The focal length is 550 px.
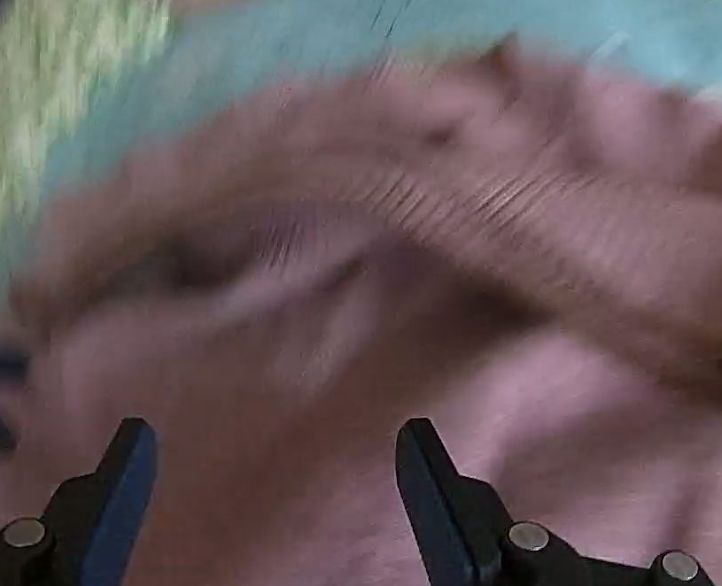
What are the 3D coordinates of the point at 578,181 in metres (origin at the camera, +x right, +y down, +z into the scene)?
(0.085, -0.042, 0.197)

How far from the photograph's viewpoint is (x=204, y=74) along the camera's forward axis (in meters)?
0.403

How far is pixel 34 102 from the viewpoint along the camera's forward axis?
47.3 cm

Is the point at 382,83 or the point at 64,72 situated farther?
the point at 64,72

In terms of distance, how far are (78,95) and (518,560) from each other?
1.855ft

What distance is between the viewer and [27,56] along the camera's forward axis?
18.41 inches

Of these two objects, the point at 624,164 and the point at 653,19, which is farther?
the point at 653,19

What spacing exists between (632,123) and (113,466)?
0.730ft

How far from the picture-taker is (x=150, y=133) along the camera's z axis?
395mm

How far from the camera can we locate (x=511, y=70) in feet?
0.775

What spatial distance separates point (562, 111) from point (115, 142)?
35.8 centimetres

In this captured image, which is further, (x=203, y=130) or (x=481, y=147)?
(x=203, y=130)

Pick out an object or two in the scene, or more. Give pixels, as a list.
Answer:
- sweater (455,432)

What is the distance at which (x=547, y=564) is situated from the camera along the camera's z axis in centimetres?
7.0

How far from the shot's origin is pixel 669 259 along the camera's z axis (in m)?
0.164

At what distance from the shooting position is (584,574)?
6.7 centimetres

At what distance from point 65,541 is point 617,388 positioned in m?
0.153

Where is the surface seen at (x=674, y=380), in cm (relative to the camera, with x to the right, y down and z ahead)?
(9.9, 2.7, 15.0)
